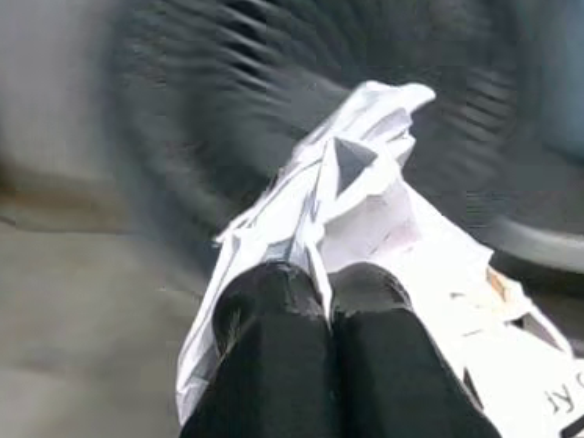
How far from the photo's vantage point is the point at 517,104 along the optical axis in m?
0.334

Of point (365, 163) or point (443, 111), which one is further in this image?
point (443, 111)

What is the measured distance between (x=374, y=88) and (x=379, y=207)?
0.033 metres

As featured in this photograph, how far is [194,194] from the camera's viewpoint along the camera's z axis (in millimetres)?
367

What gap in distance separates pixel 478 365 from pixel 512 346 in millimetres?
11

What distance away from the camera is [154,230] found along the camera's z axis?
368 millimetres

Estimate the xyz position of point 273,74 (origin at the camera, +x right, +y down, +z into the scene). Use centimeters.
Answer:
(-1.0, -7.5, 33.7)

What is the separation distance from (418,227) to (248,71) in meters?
0.226

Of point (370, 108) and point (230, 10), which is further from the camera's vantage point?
point (230, 10)

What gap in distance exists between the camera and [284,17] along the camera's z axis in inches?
12.72

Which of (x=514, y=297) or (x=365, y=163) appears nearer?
(x=365, y=163)

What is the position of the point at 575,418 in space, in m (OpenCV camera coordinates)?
(0.053, 0.038, 0.119)

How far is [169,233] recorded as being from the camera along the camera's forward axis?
0.371 metres

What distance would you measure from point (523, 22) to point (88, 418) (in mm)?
841

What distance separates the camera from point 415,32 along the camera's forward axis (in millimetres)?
325

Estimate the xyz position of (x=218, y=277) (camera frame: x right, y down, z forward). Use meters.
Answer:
(-0.013, 0.010, 0.111)

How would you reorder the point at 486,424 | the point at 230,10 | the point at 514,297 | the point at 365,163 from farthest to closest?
the point at 230,10, the point at 514,297, the point at 365,163, the point at 486,424

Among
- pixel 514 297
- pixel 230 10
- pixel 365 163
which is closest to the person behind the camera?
pixel 365 163

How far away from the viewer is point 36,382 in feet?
3.202

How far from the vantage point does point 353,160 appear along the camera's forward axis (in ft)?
0.388

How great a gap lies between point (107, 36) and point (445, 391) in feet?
1.002

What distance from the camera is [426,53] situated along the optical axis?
32.9 cm

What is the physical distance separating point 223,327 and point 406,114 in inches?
2.46
